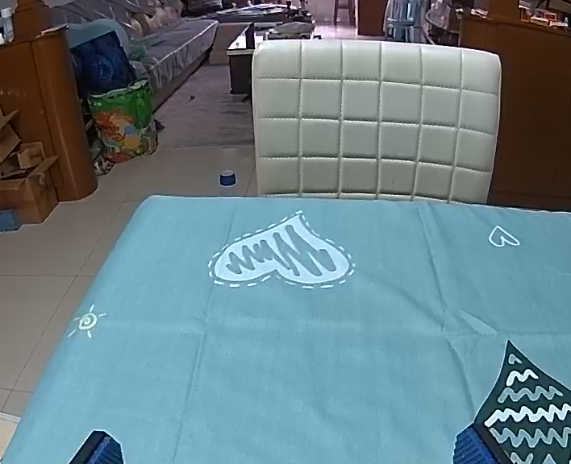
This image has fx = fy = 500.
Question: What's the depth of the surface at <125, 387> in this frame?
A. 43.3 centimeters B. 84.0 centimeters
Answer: A

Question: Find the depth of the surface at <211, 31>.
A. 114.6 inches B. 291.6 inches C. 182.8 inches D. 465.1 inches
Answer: C

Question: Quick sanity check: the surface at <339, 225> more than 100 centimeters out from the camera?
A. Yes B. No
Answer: B

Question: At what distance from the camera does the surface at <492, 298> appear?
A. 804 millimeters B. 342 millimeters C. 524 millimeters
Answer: C

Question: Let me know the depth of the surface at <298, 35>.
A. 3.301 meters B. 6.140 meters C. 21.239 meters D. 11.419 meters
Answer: A

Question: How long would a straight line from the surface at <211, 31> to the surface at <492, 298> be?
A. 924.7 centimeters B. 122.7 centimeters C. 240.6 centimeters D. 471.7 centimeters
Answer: D

